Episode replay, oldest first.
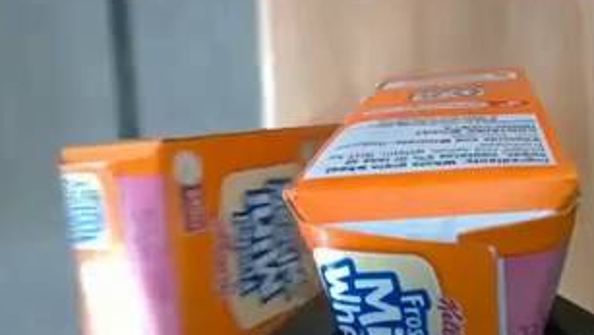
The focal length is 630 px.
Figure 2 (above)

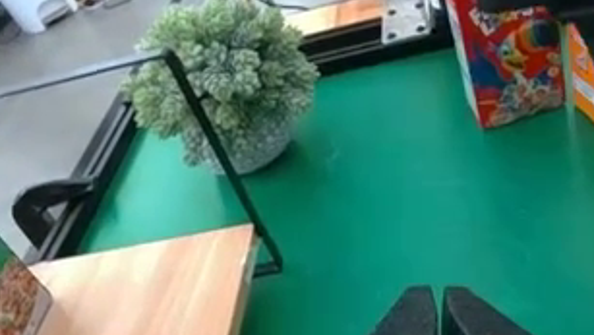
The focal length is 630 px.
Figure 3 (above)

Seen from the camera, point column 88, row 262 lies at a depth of 463 mm.
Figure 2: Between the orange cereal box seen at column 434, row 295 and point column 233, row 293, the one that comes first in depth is the orange cereal box seen at column 434, row 295.
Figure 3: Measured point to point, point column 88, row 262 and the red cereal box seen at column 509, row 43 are 341 mm apart.
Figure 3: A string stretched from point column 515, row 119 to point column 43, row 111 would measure 2823 mm.
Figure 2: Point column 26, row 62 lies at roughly 1868 mm from the camera.
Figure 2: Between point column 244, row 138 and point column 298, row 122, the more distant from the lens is point column 298, row 122.
